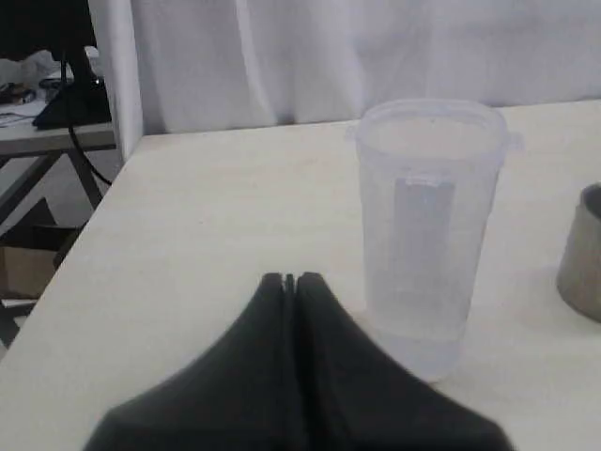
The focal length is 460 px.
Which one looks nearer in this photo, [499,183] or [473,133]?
[473,133]

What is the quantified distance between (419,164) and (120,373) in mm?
258

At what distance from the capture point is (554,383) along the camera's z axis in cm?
30.1

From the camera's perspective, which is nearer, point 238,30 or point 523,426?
point 523,426

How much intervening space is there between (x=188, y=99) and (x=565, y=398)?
555 millimetres

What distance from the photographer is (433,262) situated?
0.838ft

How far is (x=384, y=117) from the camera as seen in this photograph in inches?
10.49

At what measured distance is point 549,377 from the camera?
30.5cm

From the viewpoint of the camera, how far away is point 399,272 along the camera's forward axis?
26.6 cm

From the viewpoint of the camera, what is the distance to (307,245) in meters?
0.438

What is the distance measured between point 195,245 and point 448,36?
43.1cm

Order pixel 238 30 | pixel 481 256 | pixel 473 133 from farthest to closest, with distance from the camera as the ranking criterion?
pixel 238 30 > pixel 481 256 > pixel 473 133

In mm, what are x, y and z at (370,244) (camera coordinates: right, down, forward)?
(42, 24, 272)

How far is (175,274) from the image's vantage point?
41.8 centimetres

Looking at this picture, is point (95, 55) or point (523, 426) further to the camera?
point (95, 55)

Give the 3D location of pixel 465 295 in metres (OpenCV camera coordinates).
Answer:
(0.101, 0.055, 0.283)

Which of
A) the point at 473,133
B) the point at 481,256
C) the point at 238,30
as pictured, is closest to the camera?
the point at 473,133

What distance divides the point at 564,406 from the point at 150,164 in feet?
1.666

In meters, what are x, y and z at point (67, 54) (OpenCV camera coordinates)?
(-0.374, -0.243, 0.755)

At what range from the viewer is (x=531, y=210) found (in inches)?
17.93

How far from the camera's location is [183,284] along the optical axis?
1.334 feet

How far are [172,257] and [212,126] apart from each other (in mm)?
288

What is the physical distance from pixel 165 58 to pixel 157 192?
197 mm
